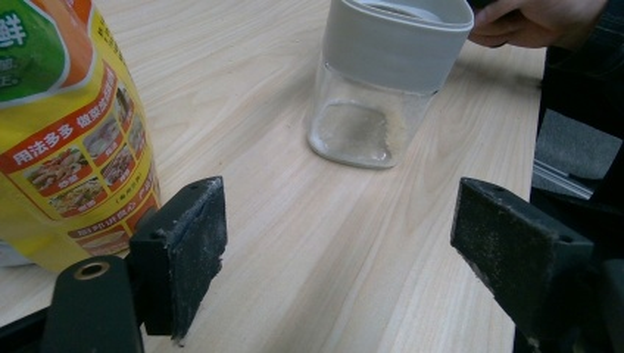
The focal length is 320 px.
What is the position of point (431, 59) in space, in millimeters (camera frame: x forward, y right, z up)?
(157, 59, 58)

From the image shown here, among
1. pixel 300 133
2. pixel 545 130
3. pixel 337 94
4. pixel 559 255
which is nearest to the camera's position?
pixel 559 255

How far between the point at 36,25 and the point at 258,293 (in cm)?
13.1

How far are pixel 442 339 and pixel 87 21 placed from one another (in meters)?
0.194

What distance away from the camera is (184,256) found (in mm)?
71

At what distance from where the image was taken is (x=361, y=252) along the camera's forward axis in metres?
0.182

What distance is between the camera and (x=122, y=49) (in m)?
0.272

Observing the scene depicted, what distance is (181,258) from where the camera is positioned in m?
0.070

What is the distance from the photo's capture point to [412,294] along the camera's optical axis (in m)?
0.170

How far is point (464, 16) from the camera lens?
173mm

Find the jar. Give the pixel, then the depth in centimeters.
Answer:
[376,94], 17.6 centimeters

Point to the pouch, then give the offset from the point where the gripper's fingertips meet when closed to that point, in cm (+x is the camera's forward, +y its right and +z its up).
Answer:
[69, 124], offset (-2.4, -7.8, 2.2)

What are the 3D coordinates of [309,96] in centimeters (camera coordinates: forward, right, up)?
(27.1, -0.2, 6.8)

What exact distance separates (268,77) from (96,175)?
0.649 ft

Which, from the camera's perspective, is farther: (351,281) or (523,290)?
(351,281)

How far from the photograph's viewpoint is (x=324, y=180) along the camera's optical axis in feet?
0.697

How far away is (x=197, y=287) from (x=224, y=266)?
8.9 centimetres

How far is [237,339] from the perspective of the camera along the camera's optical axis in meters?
0.143

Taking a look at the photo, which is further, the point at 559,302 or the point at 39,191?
the point at 39,191
